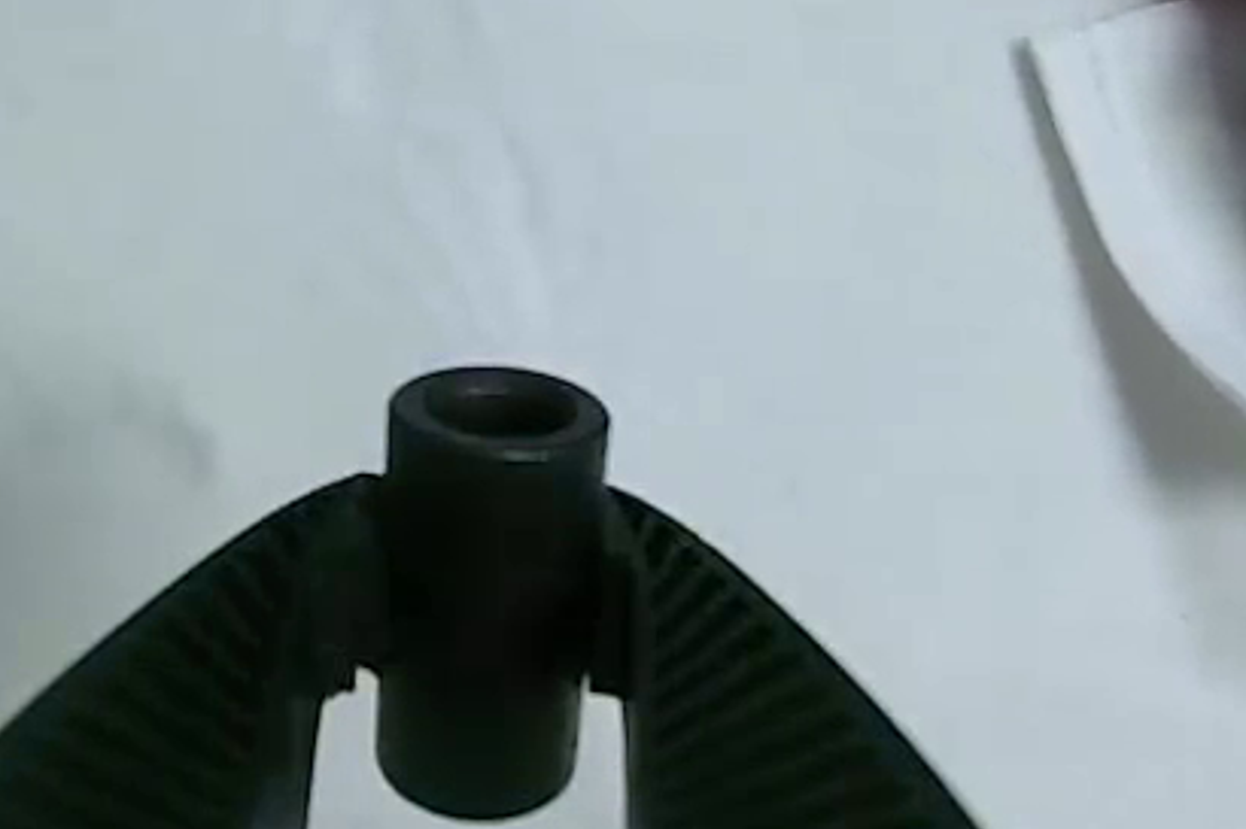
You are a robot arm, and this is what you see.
Prompt: how long is the black sleeve actually, not in the image
(Unit: m)
Response: About 0.046 meters.

Prompt: How broad is the black sleeve? (Unit: m)
Response: About 0.021 meters.

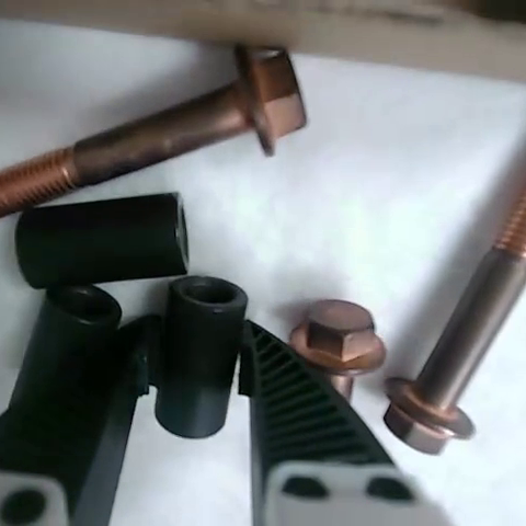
Prompt: how long is the upright black sleeve actually, not in the image
(Unit: m)
Response: About 0.043 meters.

Prompt: How broad is the upright black sleeve? (Unit: m)
Response: About 0.019 meters.

